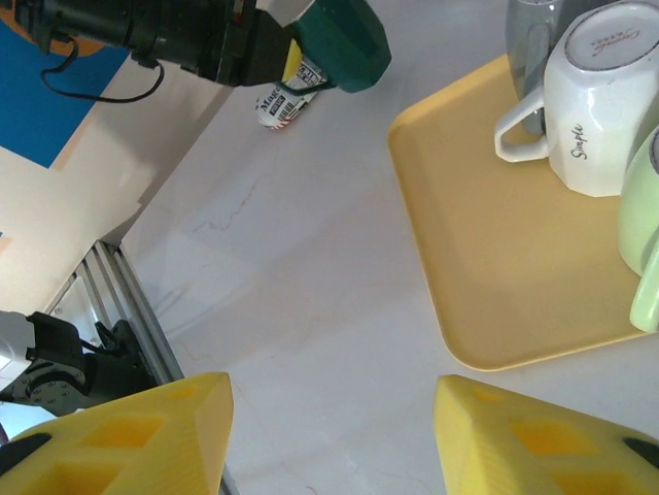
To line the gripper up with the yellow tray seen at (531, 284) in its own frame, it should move 14.9 cm right and 8.7 cm down.
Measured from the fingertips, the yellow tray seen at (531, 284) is 25.5 cm away.
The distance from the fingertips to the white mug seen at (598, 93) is 22.8 cm.
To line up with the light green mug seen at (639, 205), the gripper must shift right.
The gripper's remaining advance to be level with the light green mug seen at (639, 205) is 13.0 cm.
